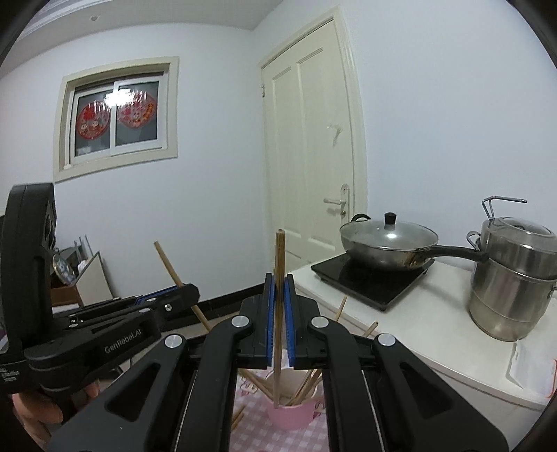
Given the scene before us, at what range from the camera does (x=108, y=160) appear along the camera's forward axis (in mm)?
1108

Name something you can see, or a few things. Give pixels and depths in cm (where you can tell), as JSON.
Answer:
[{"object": "steel pot", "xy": [512, 278]}, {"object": "black cooktop", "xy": [369, 278], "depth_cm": 53.7}, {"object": "lidded wok", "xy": [388, 243], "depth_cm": 51.0}]

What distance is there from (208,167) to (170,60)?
3.175 ft

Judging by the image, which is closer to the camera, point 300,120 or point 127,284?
point 300,120

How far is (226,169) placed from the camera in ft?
5.134

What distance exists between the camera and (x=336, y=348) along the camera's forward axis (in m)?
0.061

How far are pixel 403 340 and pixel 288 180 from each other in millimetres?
1234

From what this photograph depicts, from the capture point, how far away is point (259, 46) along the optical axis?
1384mm

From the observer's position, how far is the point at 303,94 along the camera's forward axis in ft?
3.683

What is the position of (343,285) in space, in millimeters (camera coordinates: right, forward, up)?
(169, 522, -152)

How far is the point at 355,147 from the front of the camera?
90.3 centimetres

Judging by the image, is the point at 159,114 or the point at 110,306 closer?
the point at 110,306

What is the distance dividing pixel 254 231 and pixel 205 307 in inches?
30.49

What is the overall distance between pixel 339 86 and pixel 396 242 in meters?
0.831

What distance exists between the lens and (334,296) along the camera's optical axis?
1.767 ft

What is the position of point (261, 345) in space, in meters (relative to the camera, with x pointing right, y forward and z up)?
(-0.006, 0.069, -0.042)

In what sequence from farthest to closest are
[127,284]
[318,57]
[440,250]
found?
[127,284] → [318,57] → [440,250]

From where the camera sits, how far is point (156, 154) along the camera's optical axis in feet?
4.216
